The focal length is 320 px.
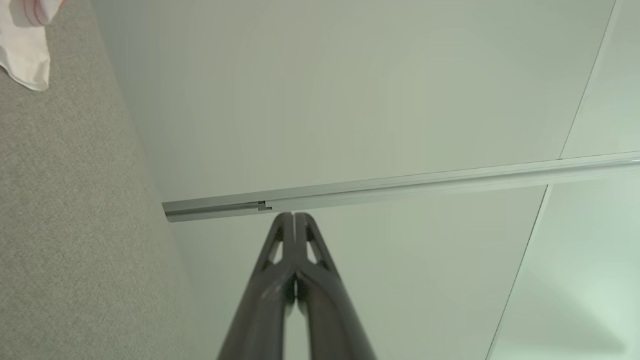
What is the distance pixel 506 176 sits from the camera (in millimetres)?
712

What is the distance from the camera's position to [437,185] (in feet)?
2.319

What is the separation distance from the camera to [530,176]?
2.346 feet

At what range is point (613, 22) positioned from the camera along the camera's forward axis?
56.9 centimetres

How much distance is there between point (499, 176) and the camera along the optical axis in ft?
2.331
